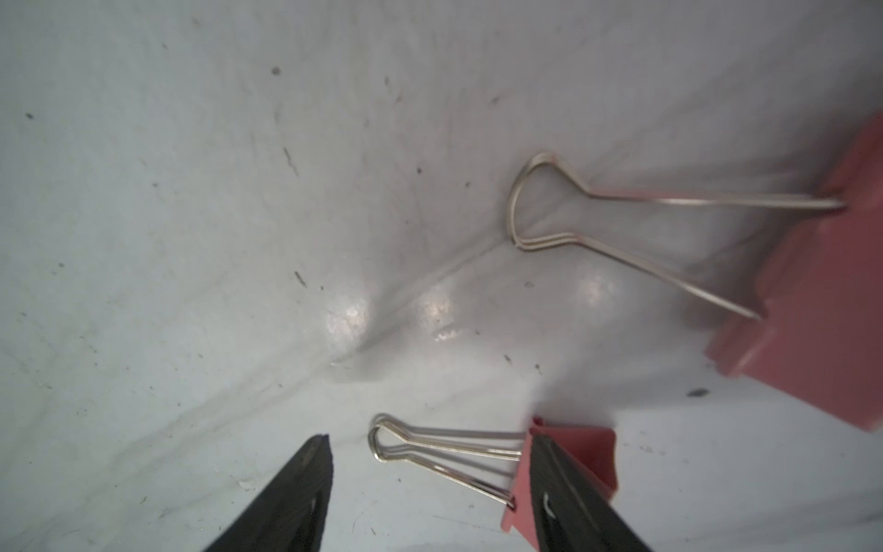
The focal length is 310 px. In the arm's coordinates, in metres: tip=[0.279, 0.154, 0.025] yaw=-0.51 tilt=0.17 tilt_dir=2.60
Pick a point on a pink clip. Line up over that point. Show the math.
Pink clip: pixel (587, 449)
Spot straight below the gripper: (438, 423)
Offset right in the picture ≈ 0.047 m
Offset up in the picture ≈ 0.001 m
Picture right, in the arm's axes = (cos(yaw), sin(yaw)) = (cos(-0.51), sin(-0.51)) = (0.873, -0.488)
Picture up, in the arm's axes = (-sin(yaw), cos(yaw)) = (0.488, 0.873)
Move = offset right × picture right + offset up × picture up = 0.047 × (0.873, -0.488) + 0.001 × (0.488, 0.873) = (0.042, -0.022) m
Target = tip + move = (0.279, 0.154) + (0.042, -0.022) = (0.321, 0.132) m
Distance to move = √(0.042² + (-0.022)²) = 0.047 m
Lined up before moving (within 0.02 m)? 0.047 ≥ 0.02, so no
